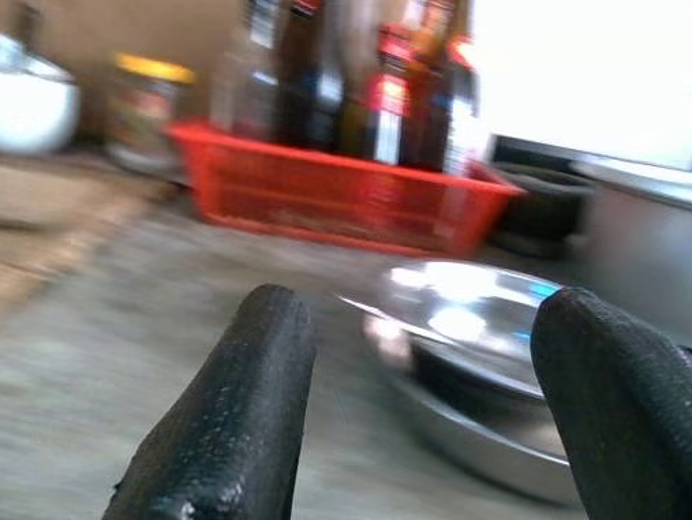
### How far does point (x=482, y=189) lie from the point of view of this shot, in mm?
Close to 468 mm.

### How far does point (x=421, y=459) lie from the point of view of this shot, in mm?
Close to 238 mm.

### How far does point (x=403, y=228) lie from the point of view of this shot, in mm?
Close to 506 mm.

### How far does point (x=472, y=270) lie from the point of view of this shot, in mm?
Close to 328 mm.

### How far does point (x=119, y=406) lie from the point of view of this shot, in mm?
Close to 241 mm.

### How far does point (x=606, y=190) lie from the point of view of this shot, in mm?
Close to 431 mm.

